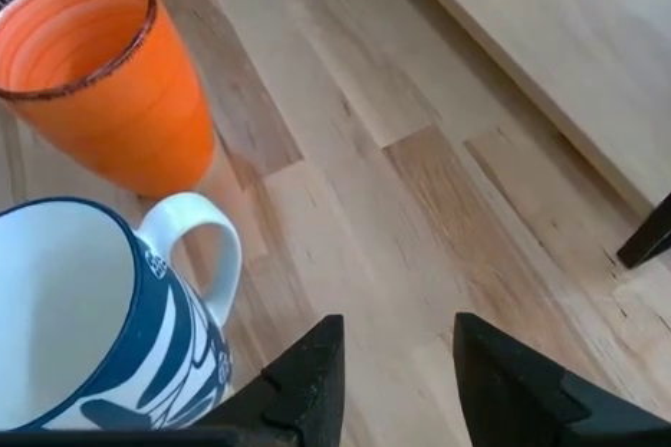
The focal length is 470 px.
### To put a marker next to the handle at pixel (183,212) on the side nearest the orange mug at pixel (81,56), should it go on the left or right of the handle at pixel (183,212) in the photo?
left

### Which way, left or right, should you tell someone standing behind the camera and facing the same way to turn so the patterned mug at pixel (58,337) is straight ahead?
left

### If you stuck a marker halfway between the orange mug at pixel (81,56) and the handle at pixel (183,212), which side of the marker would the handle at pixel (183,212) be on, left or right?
right

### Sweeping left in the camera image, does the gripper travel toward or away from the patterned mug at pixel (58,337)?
toward

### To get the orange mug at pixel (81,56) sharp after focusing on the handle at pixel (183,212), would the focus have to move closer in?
no

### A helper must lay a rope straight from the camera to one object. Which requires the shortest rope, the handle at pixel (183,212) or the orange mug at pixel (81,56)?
the handle

